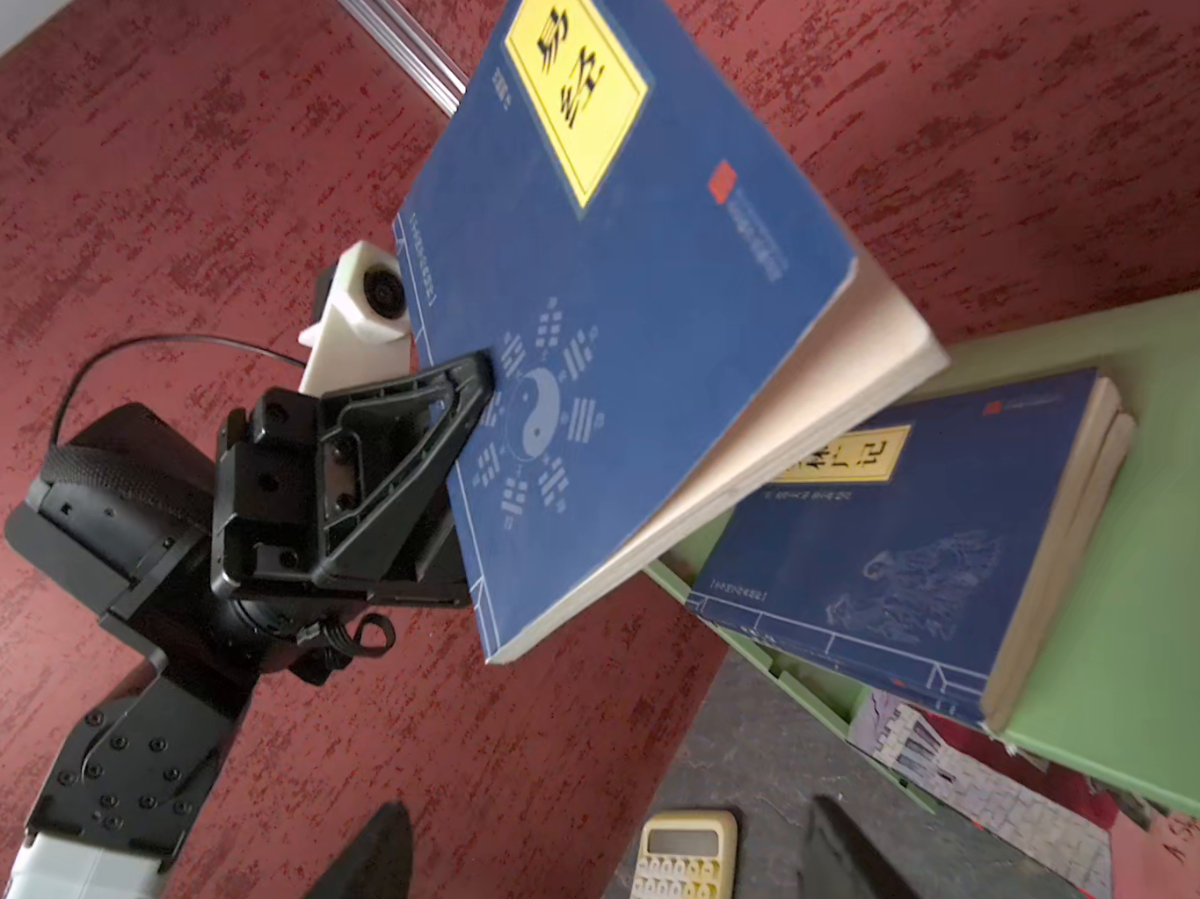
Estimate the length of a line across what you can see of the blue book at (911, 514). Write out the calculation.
Real size ≈ 13.3 cm
Edge pixels: (845, 674), (962, 393)
Size in pixels = √((962 − 845)² + (674 − 393)²) = 304 px
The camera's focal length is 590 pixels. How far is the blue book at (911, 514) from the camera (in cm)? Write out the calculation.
Depth = focal length × real size ÷ size in pixels = 590 × 13.3 ÷ 304 = 25.8 cm
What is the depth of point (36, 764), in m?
0.52
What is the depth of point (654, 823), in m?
0.66
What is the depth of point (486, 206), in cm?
19.1
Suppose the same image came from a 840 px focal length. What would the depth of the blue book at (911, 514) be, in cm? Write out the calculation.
Depth = focal length × real size ÷ size in pixels = 840 × 13.3 ÷ 304 = 36.8 cm
